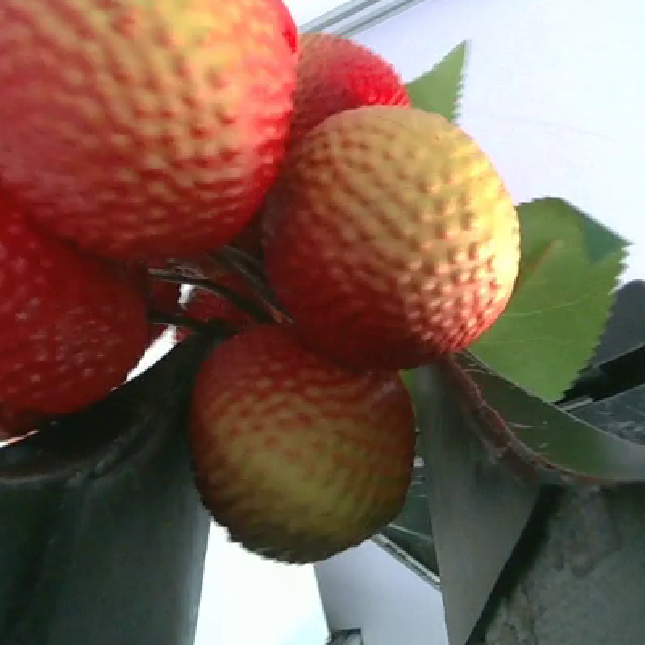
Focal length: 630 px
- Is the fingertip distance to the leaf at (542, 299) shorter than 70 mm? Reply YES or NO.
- YES
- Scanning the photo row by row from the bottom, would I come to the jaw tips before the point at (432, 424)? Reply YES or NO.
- NO
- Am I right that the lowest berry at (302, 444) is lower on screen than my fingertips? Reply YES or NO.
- YES
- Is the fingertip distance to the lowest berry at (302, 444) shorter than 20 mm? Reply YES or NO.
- NO
